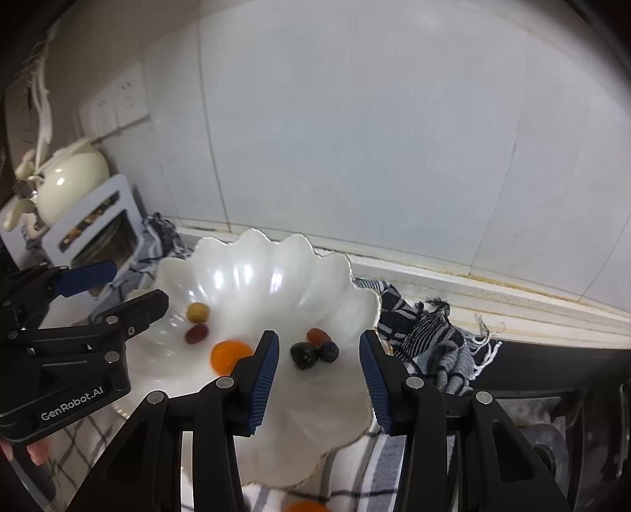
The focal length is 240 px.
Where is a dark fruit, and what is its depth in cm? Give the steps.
Location: (303, 353)
Opposite edges: (298, 342), (311, 367)
Span in pixels = √((311 − 298)² + (367 − 342)²) = 28 px
Real span ≈ 2.8 cm
Depth = focal length × real span / span in pixels = 240 × 2.8 / 28 = 24.0 cm
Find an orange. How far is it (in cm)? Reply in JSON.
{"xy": [226, 353], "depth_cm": 20.3}
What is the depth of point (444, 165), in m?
0.198
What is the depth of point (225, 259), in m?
0.292
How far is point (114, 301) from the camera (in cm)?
27.2
